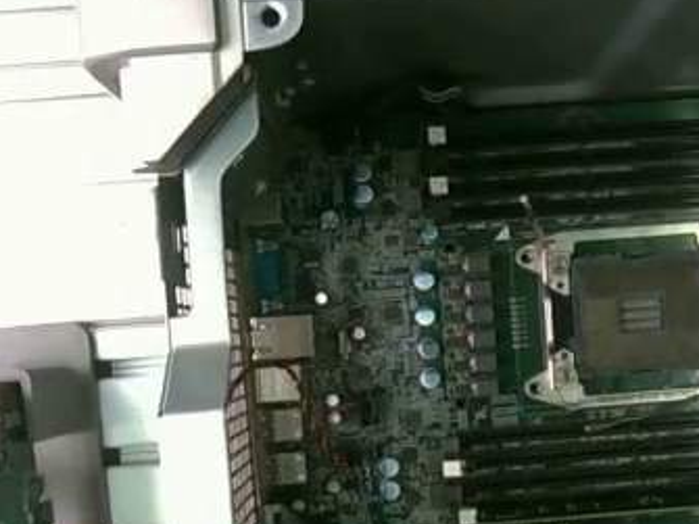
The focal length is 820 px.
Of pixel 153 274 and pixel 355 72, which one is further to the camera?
pixel 355 72

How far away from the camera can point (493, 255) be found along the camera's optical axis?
0.350m

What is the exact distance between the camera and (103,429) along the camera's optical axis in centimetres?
37.4

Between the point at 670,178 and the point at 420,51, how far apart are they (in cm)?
13.9

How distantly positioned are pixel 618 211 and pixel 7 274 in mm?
272

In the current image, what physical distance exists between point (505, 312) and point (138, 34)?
0.638 ft

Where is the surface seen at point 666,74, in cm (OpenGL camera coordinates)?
(12.5, 7.4, -32.5)

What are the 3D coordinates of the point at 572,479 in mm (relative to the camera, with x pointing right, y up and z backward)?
(95, -92, -337)

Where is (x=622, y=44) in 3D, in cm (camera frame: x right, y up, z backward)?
(9.3, 7.3, -28.3)

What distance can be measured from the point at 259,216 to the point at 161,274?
0.116 metres

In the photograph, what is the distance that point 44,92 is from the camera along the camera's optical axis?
389 mm

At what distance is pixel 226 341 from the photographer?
0.219 metres

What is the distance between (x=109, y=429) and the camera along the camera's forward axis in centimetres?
37.4

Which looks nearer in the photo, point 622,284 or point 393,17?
point 393,17

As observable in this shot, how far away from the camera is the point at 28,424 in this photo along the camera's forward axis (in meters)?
0.331

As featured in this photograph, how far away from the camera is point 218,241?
0.728 feet

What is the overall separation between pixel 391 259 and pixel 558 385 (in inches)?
3.49

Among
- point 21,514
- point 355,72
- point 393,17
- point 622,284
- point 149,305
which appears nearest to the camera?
point 393,17

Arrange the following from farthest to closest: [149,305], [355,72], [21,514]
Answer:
[149,305], [21,514], [355,72]

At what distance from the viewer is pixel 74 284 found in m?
0.380

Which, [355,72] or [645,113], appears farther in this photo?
[645,113]

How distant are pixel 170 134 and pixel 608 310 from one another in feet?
0.685

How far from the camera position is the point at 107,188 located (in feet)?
1.257
